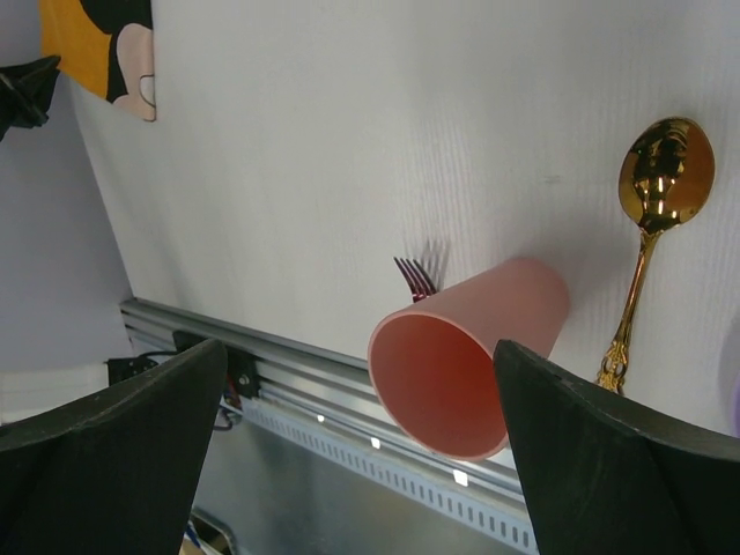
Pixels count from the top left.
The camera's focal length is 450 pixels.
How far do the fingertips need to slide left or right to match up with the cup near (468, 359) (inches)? 2.6 inches to the right
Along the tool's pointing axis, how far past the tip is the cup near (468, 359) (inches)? ~2.6 inches
